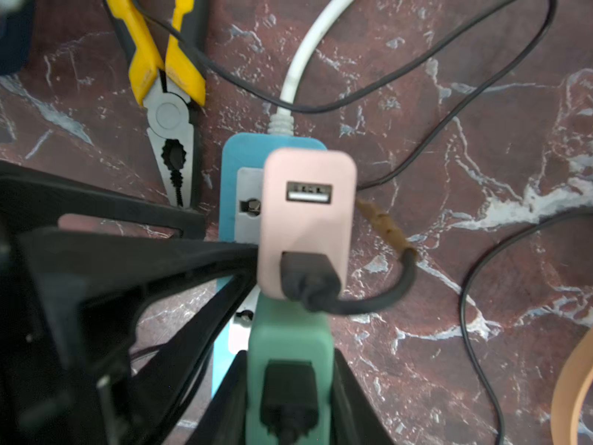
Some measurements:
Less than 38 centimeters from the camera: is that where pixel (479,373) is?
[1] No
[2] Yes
2

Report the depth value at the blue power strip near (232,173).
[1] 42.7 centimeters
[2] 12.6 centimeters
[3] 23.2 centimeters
2

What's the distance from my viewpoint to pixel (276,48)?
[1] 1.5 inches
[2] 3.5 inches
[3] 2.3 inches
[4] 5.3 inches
4

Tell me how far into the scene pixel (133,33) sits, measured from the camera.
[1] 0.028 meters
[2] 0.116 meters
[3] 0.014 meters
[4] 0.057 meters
2

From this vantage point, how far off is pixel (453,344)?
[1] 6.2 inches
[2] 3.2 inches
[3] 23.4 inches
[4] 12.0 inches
1

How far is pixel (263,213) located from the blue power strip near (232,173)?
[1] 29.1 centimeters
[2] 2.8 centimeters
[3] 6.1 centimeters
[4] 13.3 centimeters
3

